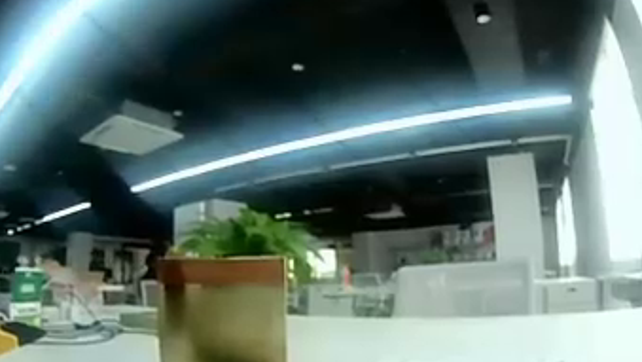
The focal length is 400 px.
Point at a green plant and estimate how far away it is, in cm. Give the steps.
Location: (250, 234)
Endpoints: (197, 225), (307, 253)
Span in pixels = √((307 − 197)² + (253 − 225)²) = 114 px
Actual span ≈ 29.2 cm
Depth = focal length × actual span ÷ span in pixels = 400 × 29.2 ÷ 114 = 102.5 cm
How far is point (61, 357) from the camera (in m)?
0.543
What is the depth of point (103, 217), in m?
5.425
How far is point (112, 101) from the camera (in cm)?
339.2
